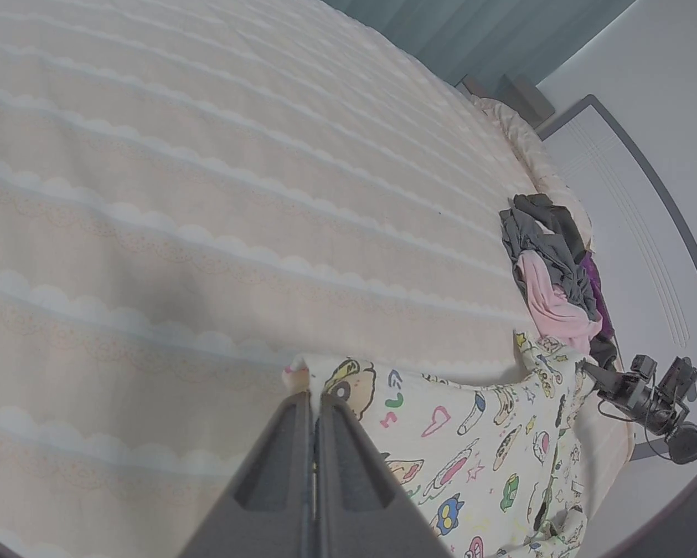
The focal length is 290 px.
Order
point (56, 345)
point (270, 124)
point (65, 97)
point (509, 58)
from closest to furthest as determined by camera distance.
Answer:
1. point (56, 345)
2. point (65, 97)
3. point (270, 124)
4. point (509, 58)

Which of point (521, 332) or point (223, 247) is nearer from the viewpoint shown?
point (223, 247)

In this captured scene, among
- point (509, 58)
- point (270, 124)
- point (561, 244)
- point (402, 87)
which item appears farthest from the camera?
point (509, 58)

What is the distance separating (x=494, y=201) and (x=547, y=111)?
1.20 metres

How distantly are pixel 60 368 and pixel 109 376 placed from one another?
1.23 inches

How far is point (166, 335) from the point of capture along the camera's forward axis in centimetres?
16.2

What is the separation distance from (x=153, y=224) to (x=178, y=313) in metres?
0.07

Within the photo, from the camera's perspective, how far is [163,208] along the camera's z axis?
7.42 inches

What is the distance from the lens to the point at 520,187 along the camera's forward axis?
0.80 meters

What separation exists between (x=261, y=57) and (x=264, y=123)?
0.17 metres

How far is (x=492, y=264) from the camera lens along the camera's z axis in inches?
18.69

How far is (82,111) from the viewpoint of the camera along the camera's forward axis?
0.17m

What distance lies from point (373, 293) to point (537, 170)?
3.273ft

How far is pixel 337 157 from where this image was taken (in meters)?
0.34

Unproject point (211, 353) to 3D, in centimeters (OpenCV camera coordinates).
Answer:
(-9.0, 5.1, 17.6)

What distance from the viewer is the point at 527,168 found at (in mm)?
942

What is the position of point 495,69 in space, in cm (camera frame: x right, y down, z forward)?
(86.8, -114.2, 128.8)

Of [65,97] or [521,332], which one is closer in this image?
[65,97]

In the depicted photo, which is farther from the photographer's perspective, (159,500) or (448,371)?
(448,371)

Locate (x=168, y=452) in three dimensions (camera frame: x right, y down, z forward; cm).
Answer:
(-10.3, 10.6, 13.7)

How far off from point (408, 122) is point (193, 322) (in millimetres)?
540

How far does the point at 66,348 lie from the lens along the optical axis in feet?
0.40

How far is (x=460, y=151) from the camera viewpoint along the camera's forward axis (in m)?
0.63
